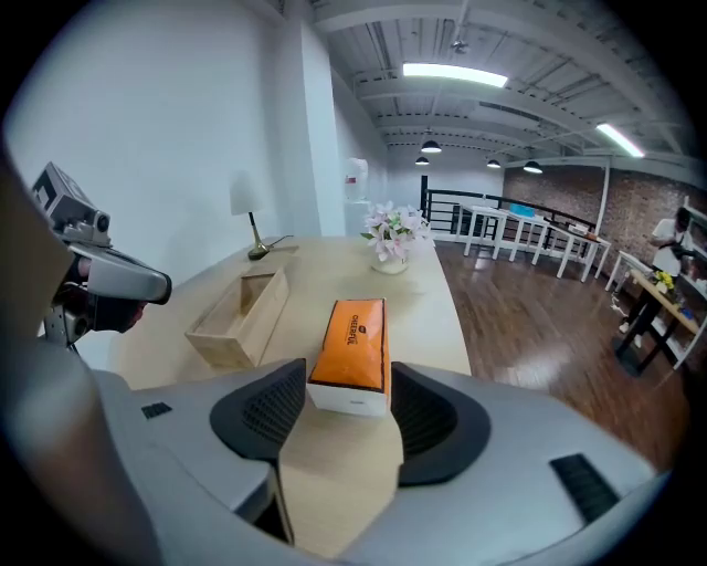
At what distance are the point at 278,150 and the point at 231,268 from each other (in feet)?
3.17

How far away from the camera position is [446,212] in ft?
10.29

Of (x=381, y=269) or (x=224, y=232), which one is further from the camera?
(x=224, y=232)

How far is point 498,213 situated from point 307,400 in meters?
3.12

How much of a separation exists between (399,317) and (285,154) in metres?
1.33

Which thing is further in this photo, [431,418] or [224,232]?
[224,232]

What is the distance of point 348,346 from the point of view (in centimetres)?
19.1

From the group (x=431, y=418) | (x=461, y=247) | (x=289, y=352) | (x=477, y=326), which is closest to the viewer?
(x=431, y=418)

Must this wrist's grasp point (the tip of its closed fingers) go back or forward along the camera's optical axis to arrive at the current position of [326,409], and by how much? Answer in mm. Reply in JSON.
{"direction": "forward", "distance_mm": 82}

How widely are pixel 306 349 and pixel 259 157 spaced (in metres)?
1.19

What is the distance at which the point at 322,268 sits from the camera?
0.56 metres

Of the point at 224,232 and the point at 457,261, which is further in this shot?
the point at 457,261

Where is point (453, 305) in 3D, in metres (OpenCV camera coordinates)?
(0.235, 0.058, 0.344)

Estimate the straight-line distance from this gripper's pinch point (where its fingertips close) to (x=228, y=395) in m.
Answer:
0.07

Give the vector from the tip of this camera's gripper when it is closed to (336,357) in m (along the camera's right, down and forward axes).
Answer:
(-0.010, 0.035, 0.073)

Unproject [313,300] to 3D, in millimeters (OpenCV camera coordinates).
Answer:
(-94, 49, 406)

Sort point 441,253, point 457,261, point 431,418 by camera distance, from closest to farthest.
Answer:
point 431,418 → point 457,261 → point 441,253

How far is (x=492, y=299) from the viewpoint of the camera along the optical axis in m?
1.41

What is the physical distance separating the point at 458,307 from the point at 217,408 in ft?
5.58

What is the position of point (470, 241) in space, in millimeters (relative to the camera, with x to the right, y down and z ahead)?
(1863, -609, 2248)

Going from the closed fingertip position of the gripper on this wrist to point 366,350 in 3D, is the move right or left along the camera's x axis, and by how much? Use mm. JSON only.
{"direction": "right", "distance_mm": 25}

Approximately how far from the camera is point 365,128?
2.84 metres

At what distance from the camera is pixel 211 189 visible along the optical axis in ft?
2.04

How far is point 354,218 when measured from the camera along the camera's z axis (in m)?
1.75

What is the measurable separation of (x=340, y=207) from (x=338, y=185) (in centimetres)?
21.3

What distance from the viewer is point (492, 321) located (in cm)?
117.2

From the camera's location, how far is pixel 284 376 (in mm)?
84
